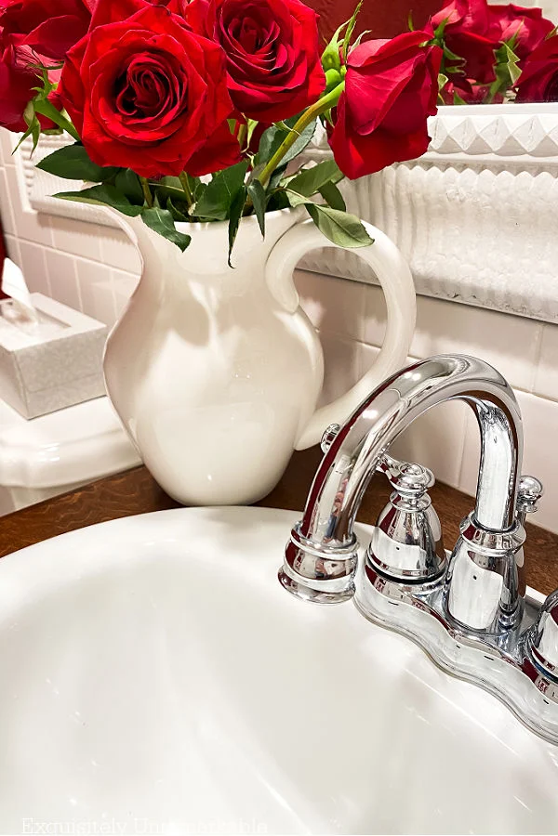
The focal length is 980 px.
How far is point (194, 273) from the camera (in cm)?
71.6
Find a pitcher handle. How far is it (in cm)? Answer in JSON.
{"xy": [394, 305], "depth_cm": 72.6}
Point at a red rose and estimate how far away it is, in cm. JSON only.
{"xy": [385, 104], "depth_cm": 61.0}
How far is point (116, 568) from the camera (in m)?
0.724
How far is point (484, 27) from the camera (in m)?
0.746
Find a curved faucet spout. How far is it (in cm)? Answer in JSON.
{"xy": [378, 440], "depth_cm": 53.9}
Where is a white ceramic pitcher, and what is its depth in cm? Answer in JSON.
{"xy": [236, 355], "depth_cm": 72.0}
